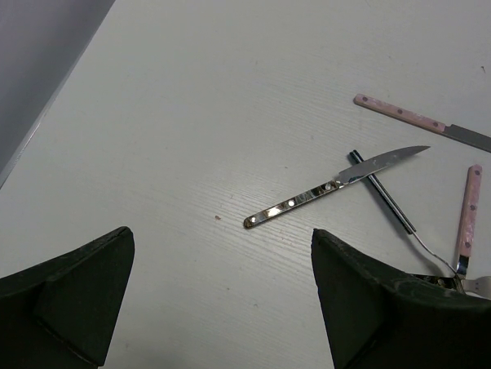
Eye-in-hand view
how far is the hand from the silver knife @ (387,159) at the finger tips 305 millimeters
What's the forward offset of the pink handle @ (466,232) from the fingertips along the tool axis? 120 millimeters
left or right of the jaws: the pink handle @ (466,232) right
